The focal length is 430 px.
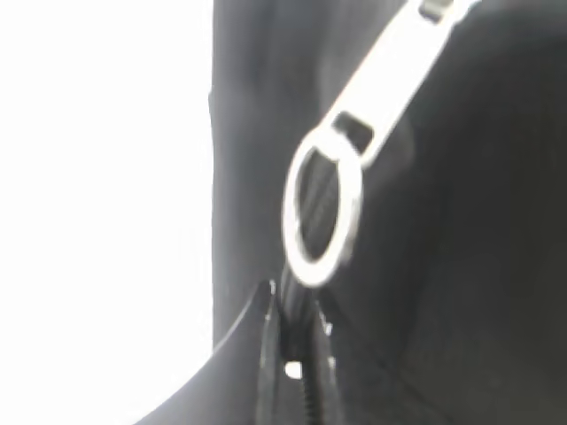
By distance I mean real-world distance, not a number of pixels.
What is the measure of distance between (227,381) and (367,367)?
2.5 cm

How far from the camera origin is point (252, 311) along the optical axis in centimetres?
9.8

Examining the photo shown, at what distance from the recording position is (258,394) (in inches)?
2.70

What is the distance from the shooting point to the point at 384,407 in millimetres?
65

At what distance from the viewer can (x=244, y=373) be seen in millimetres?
75

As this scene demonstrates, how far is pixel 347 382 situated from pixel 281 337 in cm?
2.7

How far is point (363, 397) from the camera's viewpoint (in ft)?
0.222

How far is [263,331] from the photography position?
0.089 meters

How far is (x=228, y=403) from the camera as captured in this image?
6.6 cm

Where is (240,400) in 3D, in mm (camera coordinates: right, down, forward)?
(-7, 30, 66)

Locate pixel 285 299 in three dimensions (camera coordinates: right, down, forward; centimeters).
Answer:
(0.0, 2.4, 10.5)

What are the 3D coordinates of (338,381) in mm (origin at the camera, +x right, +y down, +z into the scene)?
(9, 30, 73)

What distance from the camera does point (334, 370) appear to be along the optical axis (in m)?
0.076

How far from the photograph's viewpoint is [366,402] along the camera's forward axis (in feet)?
0.217
